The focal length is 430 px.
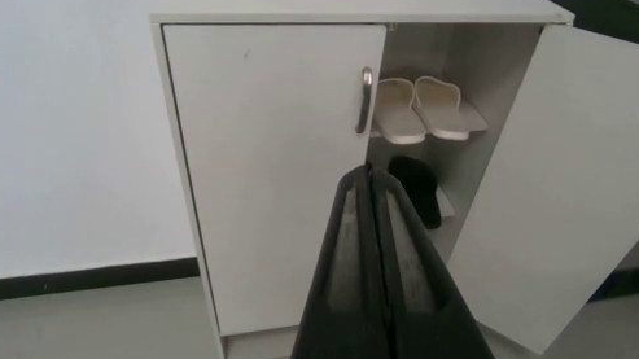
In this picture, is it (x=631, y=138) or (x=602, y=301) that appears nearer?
(x=631, y=138)

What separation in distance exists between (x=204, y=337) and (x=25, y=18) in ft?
2.236

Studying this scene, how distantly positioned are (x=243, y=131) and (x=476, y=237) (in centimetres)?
48.2

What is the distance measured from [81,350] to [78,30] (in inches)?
25.77

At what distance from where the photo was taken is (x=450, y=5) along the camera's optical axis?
20.06 inches

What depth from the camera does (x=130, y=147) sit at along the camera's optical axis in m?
0.812

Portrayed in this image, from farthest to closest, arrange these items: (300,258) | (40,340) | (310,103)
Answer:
(40,340) → (300,258) → (310,103)

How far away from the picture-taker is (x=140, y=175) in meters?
0.853

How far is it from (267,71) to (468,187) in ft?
1.525

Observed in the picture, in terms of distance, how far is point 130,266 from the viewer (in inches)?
39.14

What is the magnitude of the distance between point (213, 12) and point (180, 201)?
565 millimetres

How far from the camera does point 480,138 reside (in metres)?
0.726

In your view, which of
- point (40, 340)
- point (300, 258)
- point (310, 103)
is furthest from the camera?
point (40, 340)

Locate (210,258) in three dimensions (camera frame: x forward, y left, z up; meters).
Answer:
(0.643, 0.165, -0.119)

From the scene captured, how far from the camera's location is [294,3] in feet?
1.512

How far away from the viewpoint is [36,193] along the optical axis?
2.752 ft

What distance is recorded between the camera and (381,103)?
0.681 meters

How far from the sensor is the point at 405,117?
668 mm

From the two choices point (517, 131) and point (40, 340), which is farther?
point (40, 340)

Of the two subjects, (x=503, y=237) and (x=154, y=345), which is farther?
(x=154, y=345)

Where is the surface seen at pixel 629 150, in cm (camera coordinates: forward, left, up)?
(55.3, -41.2, 3.8)

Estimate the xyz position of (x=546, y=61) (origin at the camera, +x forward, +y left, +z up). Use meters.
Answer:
(0.558, -0.299, 0.156)

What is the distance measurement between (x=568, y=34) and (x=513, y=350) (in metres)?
0.761
